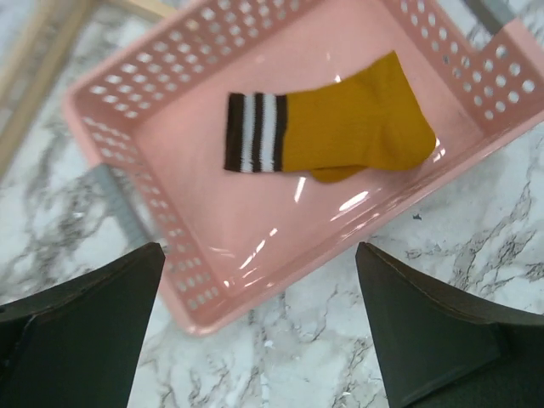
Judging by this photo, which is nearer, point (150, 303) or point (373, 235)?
point (150, 303)

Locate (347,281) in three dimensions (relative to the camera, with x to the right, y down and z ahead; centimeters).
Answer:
(6.3, 6.4, 29.2)

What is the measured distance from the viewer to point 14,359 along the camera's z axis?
0.213 ft

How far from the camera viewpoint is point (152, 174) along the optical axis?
31.0 centimetres

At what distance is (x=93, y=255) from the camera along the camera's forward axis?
32.2cm

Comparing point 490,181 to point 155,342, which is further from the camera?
point 155,342

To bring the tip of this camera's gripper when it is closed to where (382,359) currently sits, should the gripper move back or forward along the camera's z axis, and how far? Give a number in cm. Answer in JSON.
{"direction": "back", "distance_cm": 3.1}

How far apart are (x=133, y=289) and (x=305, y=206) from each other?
19.9cm

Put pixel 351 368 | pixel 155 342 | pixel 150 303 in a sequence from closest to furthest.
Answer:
pixel 150 303 → pixel 351 368 → pixel 155 342

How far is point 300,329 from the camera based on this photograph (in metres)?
0.292

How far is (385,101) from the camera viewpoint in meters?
0.270

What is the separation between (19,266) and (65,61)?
8.51 inches

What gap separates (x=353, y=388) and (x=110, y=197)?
0.819 ft

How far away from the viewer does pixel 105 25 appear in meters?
0.346

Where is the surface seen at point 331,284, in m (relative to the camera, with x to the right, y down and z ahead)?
(0.050, 0.067, 0.293)

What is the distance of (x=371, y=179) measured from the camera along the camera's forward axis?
0.295 m

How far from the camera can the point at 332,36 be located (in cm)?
31.1

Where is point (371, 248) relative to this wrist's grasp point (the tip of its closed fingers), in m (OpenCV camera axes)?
(0.046, -0.002, -0.015)

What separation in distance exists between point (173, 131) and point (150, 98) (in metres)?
0.037

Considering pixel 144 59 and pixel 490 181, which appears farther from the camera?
pixel 490 181

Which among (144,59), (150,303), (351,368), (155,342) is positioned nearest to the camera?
(150,303)

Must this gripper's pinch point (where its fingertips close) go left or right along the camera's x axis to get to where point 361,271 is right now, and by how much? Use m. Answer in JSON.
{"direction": "right", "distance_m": 0.044}

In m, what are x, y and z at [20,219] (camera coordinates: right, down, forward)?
(-0.259, 0.012, 0.335)

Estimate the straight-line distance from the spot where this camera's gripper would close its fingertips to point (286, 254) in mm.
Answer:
150

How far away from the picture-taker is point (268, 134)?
0.302 m

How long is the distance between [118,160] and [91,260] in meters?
0.119

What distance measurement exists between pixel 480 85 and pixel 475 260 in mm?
143
